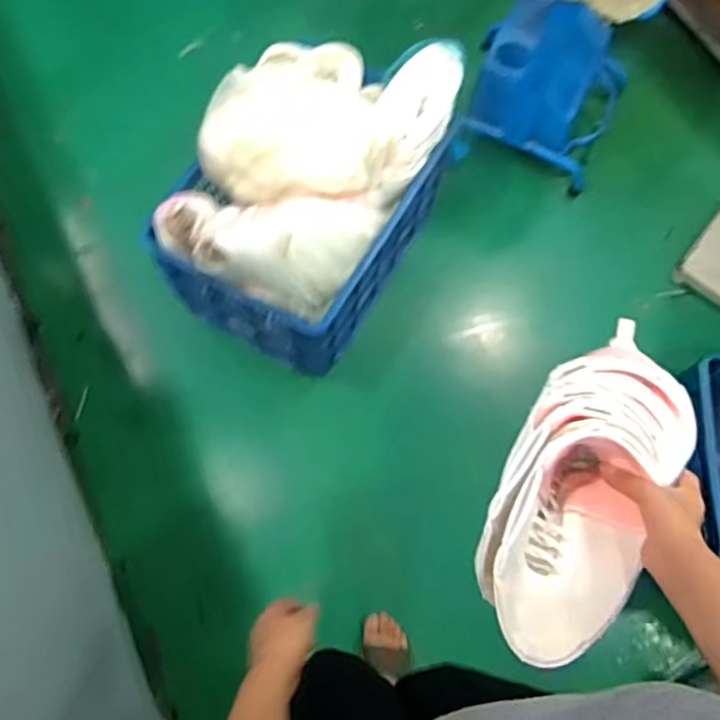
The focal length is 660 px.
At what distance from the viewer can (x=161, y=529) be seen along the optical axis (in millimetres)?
1344

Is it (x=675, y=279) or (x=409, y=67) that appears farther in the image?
(x=675, y=279)

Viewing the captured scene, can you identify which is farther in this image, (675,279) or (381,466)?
(675,279)

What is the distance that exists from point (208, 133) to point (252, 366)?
0.485 meters

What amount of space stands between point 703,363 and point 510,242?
560 mm

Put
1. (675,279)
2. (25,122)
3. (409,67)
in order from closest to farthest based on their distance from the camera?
(409,67), (675,279), (25,122)

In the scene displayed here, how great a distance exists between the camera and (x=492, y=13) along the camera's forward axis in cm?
188.6

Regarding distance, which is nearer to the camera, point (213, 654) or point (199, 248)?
point (199, 248)

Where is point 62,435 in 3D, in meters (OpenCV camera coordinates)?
(-0.612, 0.153, 1.350)

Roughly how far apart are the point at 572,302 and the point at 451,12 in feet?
3.093

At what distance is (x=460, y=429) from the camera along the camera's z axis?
4.618 feet

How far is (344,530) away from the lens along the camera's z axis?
1351 mm

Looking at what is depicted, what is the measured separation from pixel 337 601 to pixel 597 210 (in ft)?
3.604

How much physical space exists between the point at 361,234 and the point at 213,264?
280 mm

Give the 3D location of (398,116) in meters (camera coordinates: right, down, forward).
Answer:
(0.077, -0.485, 1.288)

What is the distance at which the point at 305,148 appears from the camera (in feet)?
3.865

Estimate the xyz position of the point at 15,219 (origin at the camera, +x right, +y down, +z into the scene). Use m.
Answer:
(-0.772, -0.316, 1.451)

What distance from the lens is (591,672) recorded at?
51.12 inches

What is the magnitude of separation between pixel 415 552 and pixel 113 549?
0.599 meters

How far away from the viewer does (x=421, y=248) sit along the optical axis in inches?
59.80

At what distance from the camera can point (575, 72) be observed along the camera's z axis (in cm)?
146.3

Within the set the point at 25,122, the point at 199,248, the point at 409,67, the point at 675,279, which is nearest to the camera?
the point at 199,248

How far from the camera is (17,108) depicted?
1679 millimetres
